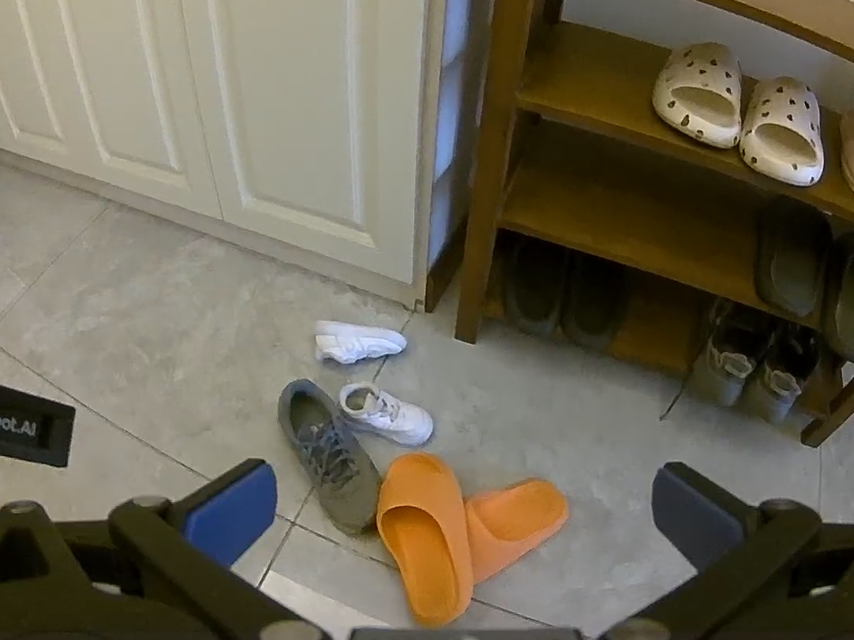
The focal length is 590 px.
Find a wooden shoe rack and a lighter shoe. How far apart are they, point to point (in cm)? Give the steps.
Wooden shoe rack: pixel (580, 164), depth ≈ 86.1 cm
Lighter shoe: pixel (374, 410), depth ≈ 81.7 cm
Difference across the image ≈ 46.9 cm
Depth difference = 86.1 - 81.7 = 4.4 cm
Total distance = √(difference across the image² + depth difference²) = √(46.9² + 4.4²) = 47.1 cm
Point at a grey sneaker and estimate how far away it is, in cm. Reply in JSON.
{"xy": [339, 467], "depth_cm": 74.2}
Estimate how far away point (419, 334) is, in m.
0.972
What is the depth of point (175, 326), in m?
0.931
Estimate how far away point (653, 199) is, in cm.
82.8
